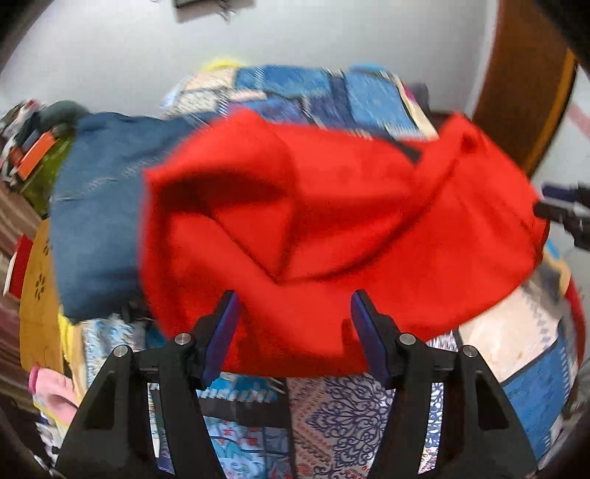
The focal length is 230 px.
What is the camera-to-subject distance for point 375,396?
158mm

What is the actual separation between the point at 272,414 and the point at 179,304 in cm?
14.0

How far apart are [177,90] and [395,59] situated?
4.703 ft

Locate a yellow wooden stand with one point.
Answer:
(37, 294)

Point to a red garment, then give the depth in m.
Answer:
[332, 228], 0.165 m

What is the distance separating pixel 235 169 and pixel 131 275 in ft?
0.341

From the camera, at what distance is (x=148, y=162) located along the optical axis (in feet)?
0.590

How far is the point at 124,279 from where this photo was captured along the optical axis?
125 mm

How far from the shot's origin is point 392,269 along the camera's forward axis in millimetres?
172

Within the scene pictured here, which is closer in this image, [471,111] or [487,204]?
[487,204]

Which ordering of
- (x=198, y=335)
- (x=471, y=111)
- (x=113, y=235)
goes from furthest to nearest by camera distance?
(x=471, y=111) > (x=113, y=235) > (x=198, y=335)

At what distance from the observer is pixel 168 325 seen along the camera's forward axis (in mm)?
126

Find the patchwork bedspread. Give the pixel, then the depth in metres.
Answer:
[339, 416], 0.152 metres

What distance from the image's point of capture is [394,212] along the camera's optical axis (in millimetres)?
178

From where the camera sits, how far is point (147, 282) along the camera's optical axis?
11.7 cm

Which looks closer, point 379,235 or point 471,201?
point 379,235

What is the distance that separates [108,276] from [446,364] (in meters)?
0.198

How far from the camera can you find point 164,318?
124 mm

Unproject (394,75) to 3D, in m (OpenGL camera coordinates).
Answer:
(0.327, 0.543, -0.557)

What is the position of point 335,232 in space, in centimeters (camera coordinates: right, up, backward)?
(2.9, 0.4, -16.5)
